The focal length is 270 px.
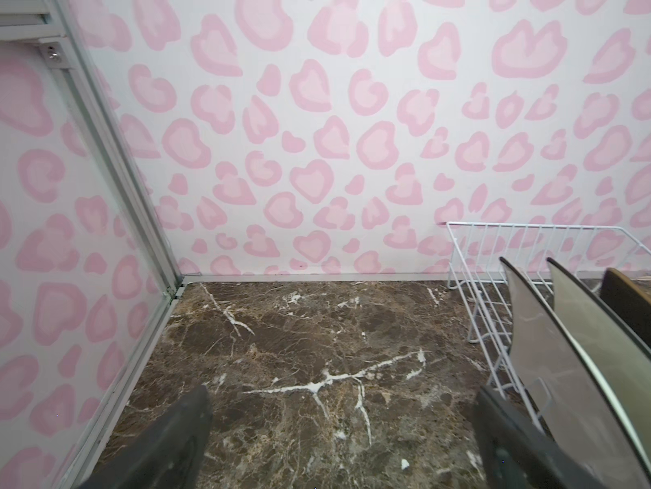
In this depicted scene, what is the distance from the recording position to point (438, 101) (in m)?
0.400

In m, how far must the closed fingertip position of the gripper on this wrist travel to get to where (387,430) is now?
0.322

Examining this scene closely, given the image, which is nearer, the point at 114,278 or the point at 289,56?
the point at 289,56

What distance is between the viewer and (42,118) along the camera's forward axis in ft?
1.122

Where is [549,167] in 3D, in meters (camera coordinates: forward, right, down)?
(0.454, 0.390, -0.124)

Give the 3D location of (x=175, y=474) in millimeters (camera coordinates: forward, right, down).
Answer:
(80, -42, 61)

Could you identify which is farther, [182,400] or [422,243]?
[422,243]

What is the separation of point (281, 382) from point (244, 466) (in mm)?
99

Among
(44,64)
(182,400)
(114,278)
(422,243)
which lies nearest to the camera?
(182,400)

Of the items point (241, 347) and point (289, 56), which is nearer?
point (289, 56)

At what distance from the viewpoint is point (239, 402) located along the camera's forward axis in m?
0.384

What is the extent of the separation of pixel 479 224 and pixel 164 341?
58.6 cm

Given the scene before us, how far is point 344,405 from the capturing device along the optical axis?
1.236ft

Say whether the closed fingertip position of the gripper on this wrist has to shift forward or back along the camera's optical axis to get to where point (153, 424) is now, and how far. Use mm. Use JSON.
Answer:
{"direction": "back", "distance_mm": 17}

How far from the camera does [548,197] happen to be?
0.486 metres

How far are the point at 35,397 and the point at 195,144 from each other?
356 millimetres

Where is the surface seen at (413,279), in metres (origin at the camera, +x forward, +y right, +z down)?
(0.553, 0.181, 0.067)

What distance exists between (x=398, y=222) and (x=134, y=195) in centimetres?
45.0

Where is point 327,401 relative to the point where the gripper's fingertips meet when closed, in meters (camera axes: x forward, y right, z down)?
(0.287, -0.001, 0.154)

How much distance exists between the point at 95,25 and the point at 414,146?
44.9 centimetres

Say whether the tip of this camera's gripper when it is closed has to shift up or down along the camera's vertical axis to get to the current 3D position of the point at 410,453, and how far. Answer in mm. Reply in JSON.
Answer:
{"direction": "down", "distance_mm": 190}

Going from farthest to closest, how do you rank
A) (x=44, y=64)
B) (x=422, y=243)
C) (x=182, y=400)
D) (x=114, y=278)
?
(x=422, y=243), (x=114, y=278), (x=44, y=64), (x=182, y=400)

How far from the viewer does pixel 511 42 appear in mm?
358

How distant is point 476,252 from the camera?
21.84 inches

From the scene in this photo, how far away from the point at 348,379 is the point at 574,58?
0.536m

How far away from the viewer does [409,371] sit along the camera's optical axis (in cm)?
41.0

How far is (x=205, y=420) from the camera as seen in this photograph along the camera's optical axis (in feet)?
0.304
